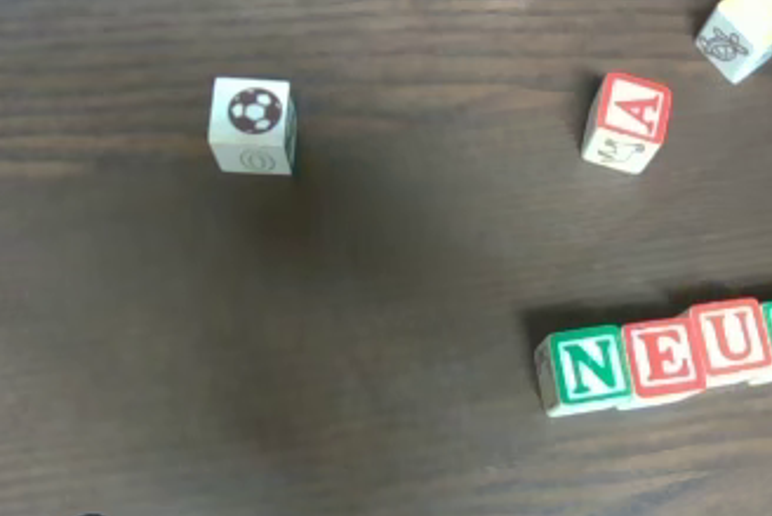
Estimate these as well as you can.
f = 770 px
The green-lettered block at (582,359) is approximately 33 millimeters in width.
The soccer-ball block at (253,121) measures 34 millimeters across.
